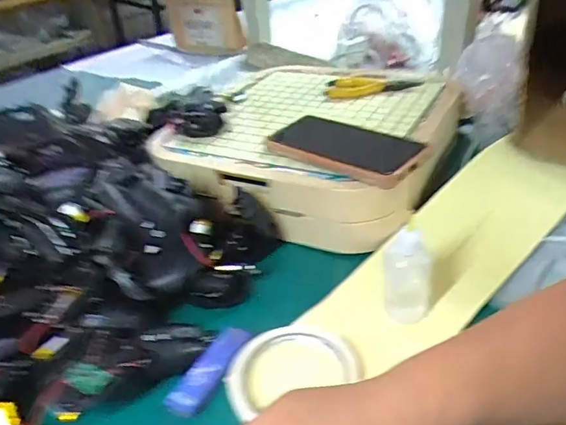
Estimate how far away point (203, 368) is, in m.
0.361
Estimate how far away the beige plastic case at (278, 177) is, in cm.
58.9
